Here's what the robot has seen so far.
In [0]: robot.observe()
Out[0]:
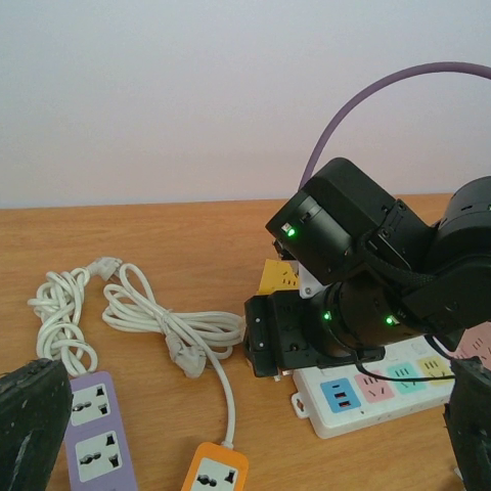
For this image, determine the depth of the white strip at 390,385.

around 431mm

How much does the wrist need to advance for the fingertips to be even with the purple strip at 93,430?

around 172mm

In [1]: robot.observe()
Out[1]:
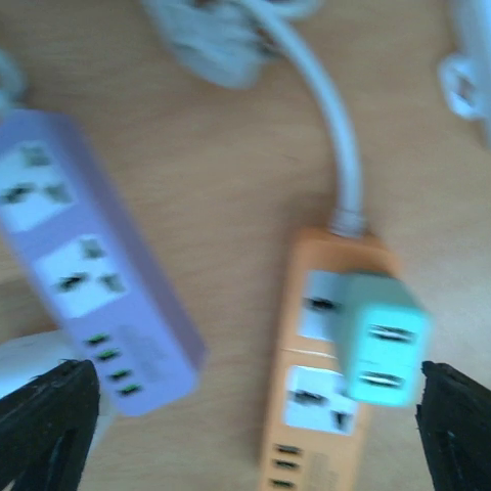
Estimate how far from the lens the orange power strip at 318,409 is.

around 199mm

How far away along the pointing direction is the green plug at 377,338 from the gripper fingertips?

around 42mm

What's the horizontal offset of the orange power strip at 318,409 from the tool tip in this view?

31mm right

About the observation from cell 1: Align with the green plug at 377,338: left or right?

right

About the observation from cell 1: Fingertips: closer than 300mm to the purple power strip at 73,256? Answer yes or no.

yes

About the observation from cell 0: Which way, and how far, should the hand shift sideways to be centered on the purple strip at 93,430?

146mm left

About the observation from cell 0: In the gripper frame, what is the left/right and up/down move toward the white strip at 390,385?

143mm right and 255mm down

